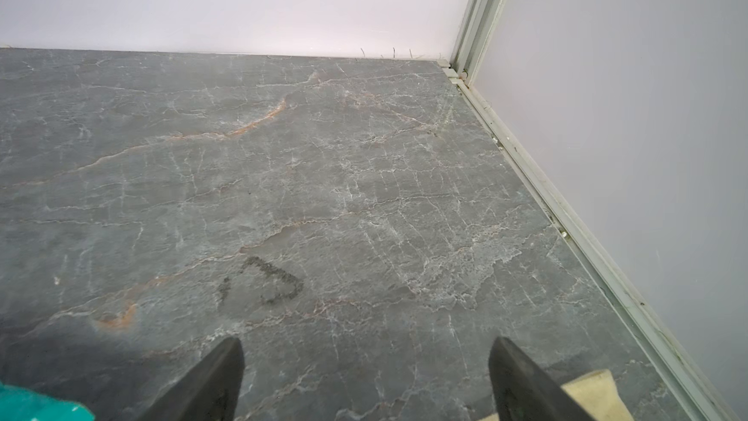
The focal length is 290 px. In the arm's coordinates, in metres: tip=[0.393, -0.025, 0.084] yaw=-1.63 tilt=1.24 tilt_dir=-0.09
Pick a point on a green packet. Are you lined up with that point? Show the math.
Green packet: at (42, 418)
Spot straight below the gripper: (350, 402)
Offset right in the image ≈ -0.112 m
Offset up in the image ≈ -0.011 m
Image right, in the arm's axes = (cos(yaw), sin(yaw)) = (cos(-1.63), sin(-1.63)) = (-0.059, -0.998)
Image up, in the arm's axes = (-sin(yaw), cos(yaw)) = (0.998, -0.059)
Move = offset right · image right + offset up · image up = -0.112 · (-0.059, -0.998) + (-0.011) · (0.998, -0.059) = (-0.004, 0.112) m
New position = tip + move = (0.393, -0.025) + (-0.004, 0.112) = (0.389, 0.087) m
Distance to move = √((-0.004)² + 0.112²) = 0.112 m
Lined up (within 0.02 m)? 0.112 ≥ 0.02, so no
